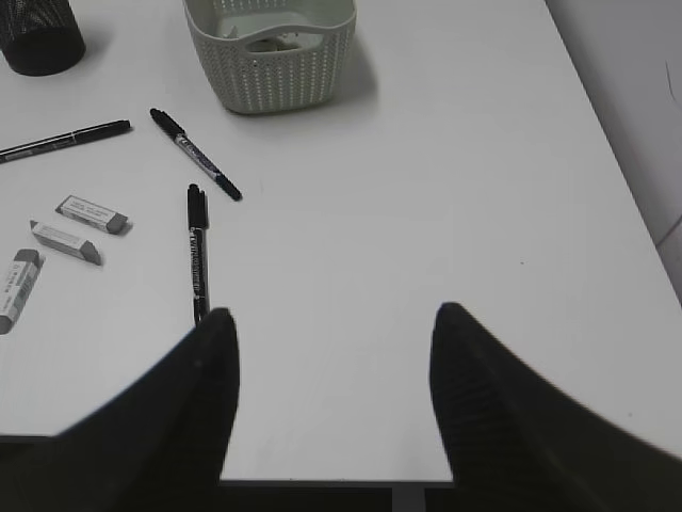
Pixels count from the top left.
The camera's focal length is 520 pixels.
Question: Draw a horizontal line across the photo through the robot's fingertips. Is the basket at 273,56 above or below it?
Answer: above

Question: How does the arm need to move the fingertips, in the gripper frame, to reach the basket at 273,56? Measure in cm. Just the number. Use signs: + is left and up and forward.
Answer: [4.8, 2.7, 37.6]

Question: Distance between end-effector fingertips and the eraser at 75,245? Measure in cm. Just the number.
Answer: 34.0

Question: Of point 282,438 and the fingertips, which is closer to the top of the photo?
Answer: the fingertips

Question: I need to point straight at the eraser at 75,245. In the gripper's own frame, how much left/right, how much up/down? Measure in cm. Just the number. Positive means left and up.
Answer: [19.3, -9.7]

